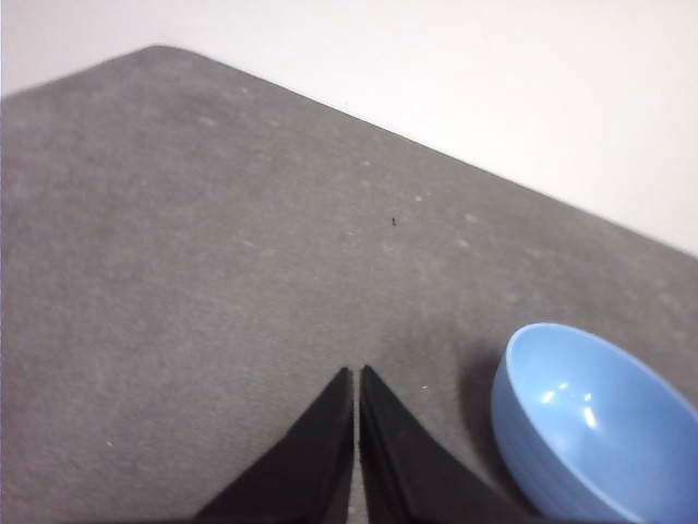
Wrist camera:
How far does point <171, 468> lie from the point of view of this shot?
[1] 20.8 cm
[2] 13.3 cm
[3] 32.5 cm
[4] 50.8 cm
[1]
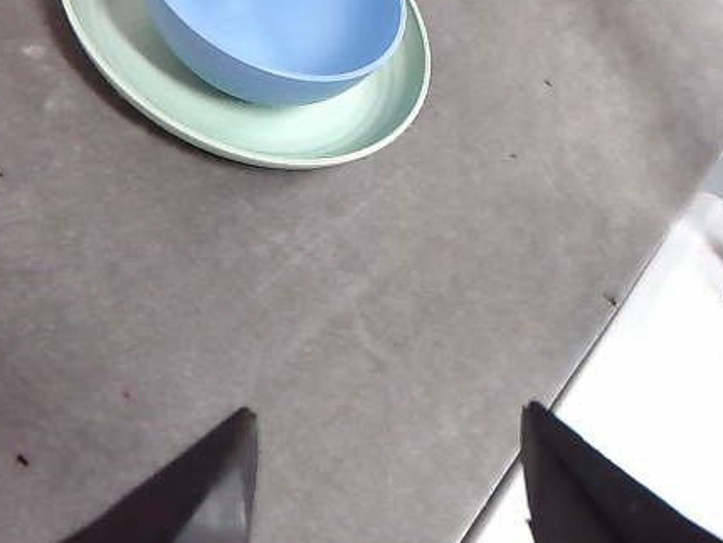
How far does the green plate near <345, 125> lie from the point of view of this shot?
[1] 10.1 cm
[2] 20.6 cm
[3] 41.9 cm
[3]
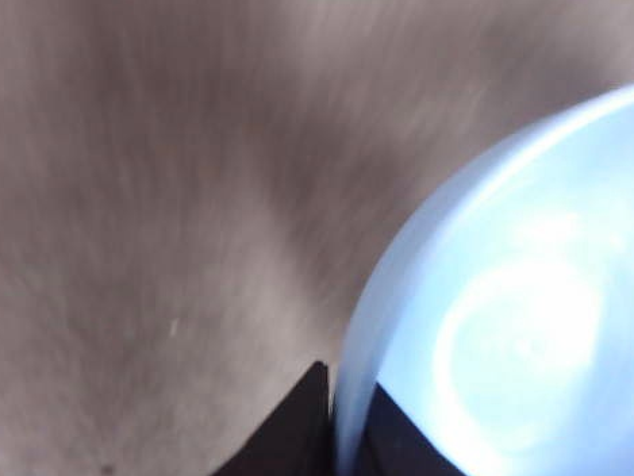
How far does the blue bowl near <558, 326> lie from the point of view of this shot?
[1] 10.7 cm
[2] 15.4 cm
[2]
